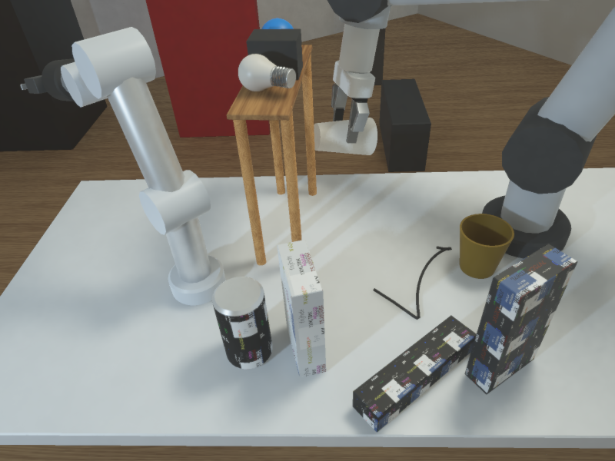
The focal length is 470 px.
- distance from camera to the box near column 278, row 47 (cm): 64.9
- the cup near column 338, row 135 depth (cm): 90.6
- the cup near column 338, row 135 to the box near column 278, row 47 straight line (cm): 28.4
- the point at column 390, row 376/the point at column 127, row 286 farther from lens: point at column 127, row 286
- the point at column 358, row 127 depth value (cm): 86.3
- the point at column 409, row 1 depth estimate (cm): 73.0
- the point at column 252, row 213 z distance from camera (cm): 73.1
